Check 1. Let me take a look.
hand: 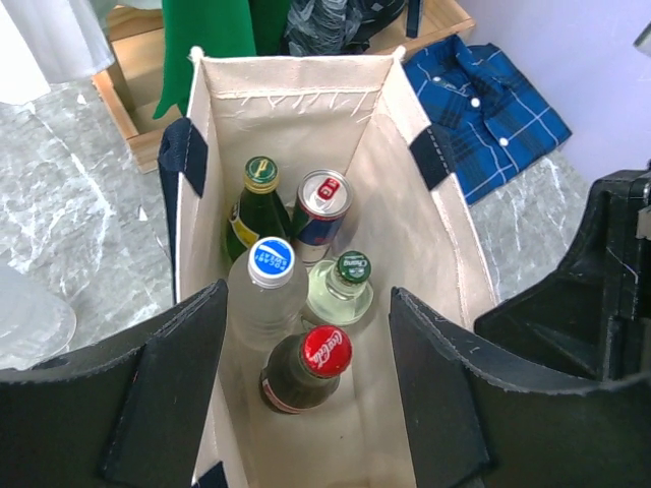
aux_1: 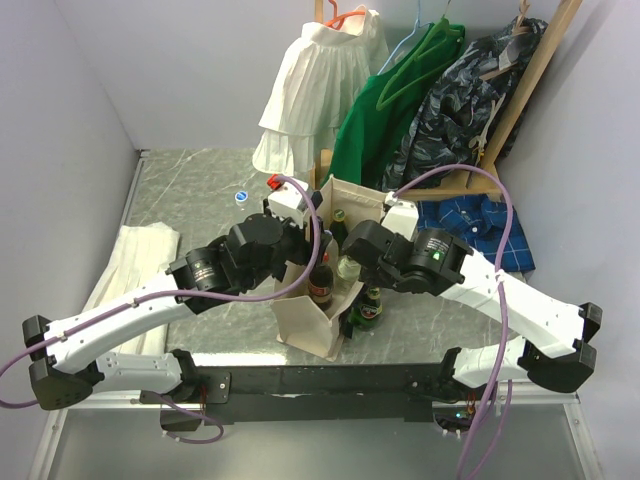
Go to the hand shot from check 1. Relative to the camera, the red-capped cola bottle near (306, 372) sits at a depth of 0.22 m.
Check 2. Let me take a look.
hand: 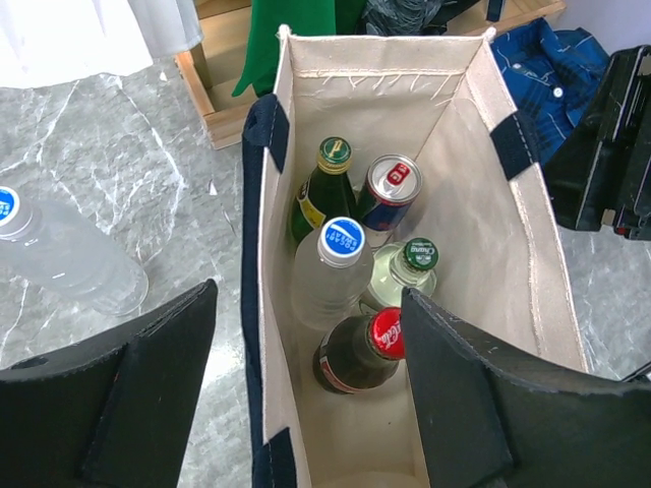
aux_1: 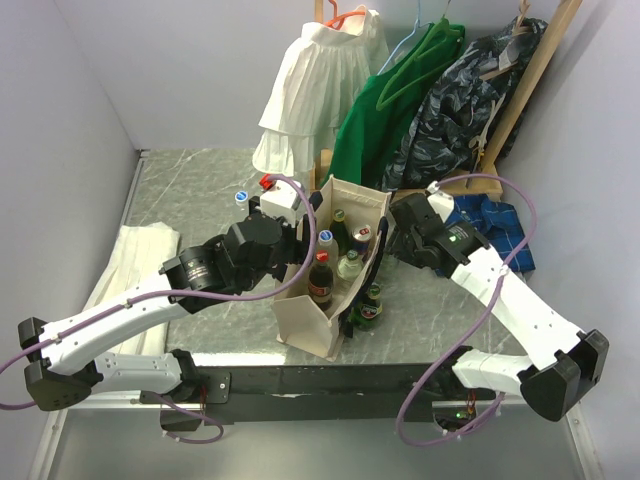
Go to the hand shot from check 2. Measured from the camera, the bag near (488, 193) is 0.29 m away.
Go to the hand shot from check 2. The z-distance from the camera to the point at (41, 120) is 0.51 m.
